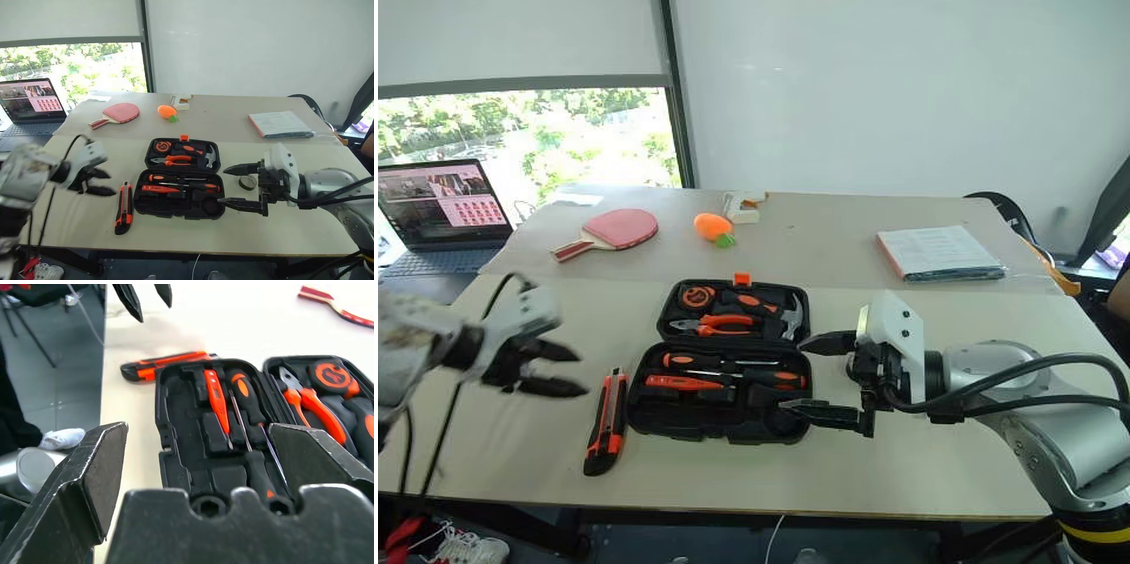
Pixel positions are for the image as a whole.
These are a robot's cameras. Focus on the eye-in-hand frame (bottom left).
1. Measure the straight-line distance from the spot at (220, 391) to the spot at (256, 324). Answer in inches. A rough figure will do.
Close to 7 in.
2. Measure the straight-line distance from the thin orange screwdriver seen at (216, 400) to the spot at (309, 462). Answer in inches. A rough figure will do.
Close to 8 in.
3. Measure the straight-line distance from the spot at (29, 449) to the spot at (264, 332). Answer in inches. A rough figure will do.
Close to 17 in.
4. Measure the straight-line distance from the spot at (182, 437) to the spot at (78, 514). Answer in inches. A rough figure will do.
Close to 8 in.
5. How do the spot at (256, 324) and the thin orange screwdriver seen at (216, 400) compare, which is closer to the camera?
The nearer one is the thin orange screwdriver seen at (216, 400).
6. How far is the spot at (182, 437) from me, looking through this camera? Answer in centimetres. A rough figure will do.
Roughly 26 cm from the viewpoint.
